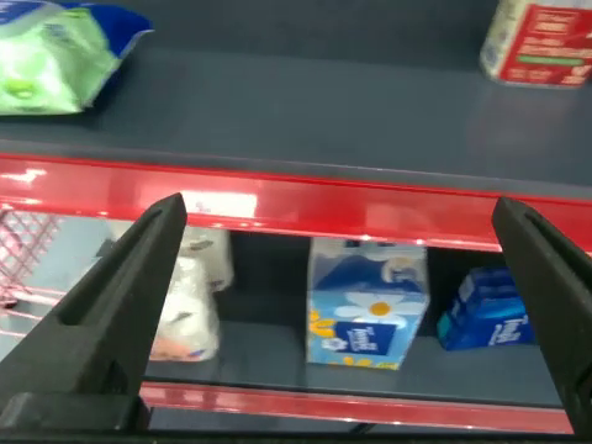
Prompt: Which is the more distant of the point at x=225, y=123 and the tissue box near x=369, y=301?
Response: the tissue box near x=369, y=301

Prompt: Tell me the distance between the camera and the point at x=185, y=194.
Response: around 0.260 m

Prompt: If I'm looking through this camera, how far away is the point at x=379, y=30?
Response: around 0.397 m

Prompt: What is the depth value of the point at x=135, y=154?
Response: around 0.265 m

